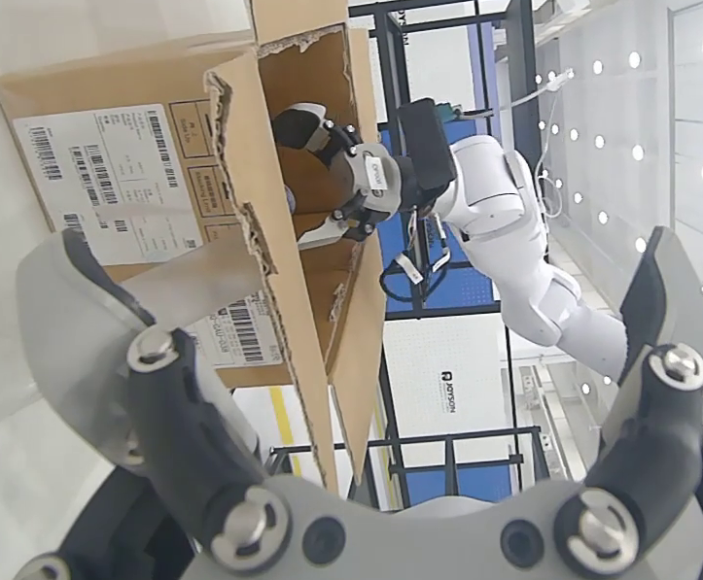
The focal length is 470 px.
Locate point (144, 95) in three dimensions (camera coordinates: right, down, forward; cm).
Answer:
(-11.5, -10.6, 25.9)

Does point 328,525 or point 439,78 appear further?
point 439,78

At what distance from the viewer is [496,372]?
11.993ft

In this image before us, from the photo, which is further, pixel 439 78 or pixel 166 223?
pixel 439 78

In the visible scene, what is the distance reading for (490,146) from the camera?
486 millimetres

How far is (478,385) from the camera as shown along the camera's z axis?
3.731 meters

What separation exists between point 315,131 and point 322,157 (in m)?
0.033

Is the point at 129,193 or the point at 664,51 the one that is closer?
the point at 129,193

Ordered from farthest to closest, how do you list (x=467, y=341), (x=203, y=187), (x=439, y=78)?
1. (x=467, y=341)
2. (x=439, y=78)
3. (x=203, y=187)

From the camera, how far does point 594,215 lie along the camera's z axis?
6336 millimetres

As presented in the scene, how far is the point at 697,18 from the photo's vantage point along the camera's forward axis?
404.7cm

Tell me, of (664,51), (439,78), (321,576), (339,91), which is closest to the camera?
(321,576)

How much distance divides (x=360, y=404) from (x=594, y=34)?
715.5 cm

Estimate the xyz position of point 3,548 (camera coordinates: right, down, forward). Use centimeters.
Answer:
(-18.8, 13.9, 28.7)

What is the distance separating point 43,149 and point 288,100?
30.9 cm

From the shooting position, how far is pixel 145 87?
256mm

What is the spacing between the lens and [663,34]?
450.8cm

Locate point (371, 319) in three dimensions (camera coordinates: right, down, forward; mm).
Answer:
(22, 31, 518)

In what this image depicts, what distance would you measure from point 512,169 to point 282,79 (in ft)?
0.944

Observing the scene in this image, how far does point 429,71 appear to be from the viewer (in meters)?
2.943

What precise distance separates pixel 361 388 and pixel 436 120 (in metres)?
0.249

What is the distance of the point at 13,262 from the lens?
295 mm

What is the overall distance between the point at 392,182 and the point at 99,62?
0.252 m
